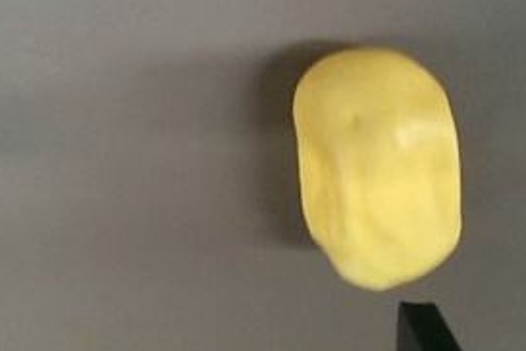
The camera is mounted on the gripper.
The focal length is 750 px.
Question: Hey, how wide's the yellow potato near x=370, y=116? Answer in a sentence.
Answer: Width-wise, the yellow potato near x=370, y=116 comes in at 5.1 cm.

Question: How long is the yellow potato near x=370, y=116 at its longest point? Answer in a sentence.
Answer: In real life, the yellow potato near x=370, y=116 is about 8.0 cm long.

Question: i need the depth for the yellow potato near x=370, y=116
Answer in a sentence.
Answer: Seen from the camera, the yellow potato near x=370, y=116 lies at a depth of 23.5 cm.

